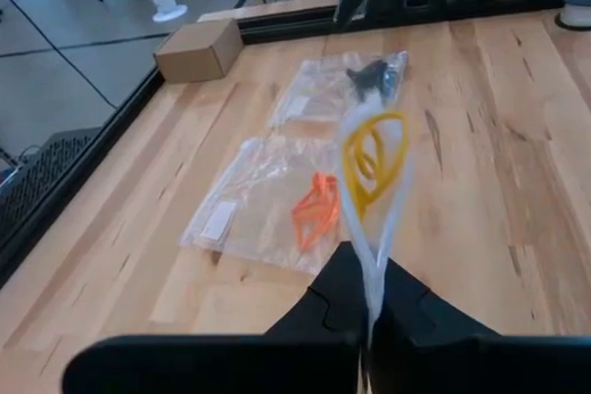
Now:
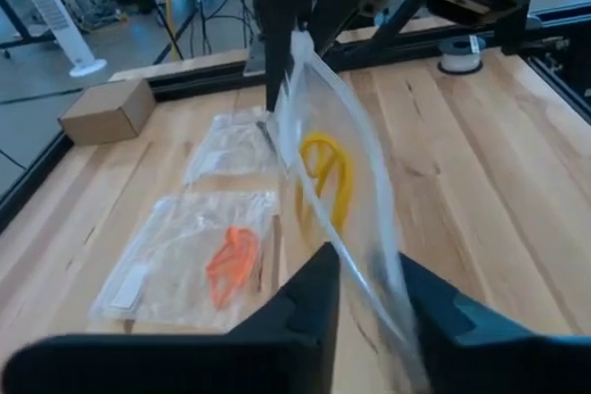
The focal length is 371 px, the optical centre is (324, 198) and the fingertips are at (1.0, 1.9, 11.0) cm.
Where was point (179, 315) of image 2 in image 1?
[264, 254]
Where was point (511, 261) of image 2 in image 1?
out of view
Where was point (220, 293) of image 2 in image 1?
[305, 237]
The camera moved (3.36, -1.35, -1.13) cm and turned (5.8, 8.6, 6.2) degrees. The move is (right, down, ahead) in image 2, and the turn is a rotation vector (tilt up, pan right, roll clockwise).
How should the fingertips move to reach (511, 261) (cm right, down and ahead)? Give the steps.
Same point in image 1: out of view, so can't triangulate
Estimated depth ≈ 31.5 cm
Right of the camera ≈ 16.1 cm
Down from the camera ≈ 5.4 cm
From the fingertips = (right, down, depth) - fingertips = (16.1, 5.4, 31.5) - (1.0, 1.9, 11.0) = (15.1, 3.5, 20.5) cm
Would the fingertips close on that exact spot? no
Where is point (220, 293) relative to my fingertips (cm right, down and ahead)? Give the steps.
Same point in image 1: (305, 237)
Lens distortion: small
With the camera's turn undone = (305, 237) rotated by (-5.8, -8.6, -6.2) degrees = (254, 282)
Disparity in x = 254 - 220 = 34 px
Pixels from centre = 254 - 324 = -70 px
Depth = (focal length * move right - pixels from centre * move ahead) / disparity = (371 * 3.36 - (-70) * (-1.13)) / 34 = (1246.56 - 79.1) / 34 = 1167.46 / 34 = 34.3 cm
Right of the camera = (x - centre x) * depth / focal length = (220 - 324) * 34.3 / 371 = -9.6 cm
Down from the camera = (y - centre y) * depth / focal length = (293 - 198) * 34.3 / 371 = 8.8 cm
From the fingertips = (right, down, depth) - fingertips = (-9.6, 8.8, 34.3) - (1.0, 1.9, 11.0) = (-10.6, 6.9, 23.3) cm
Would the fingertips close on that exact spot? no
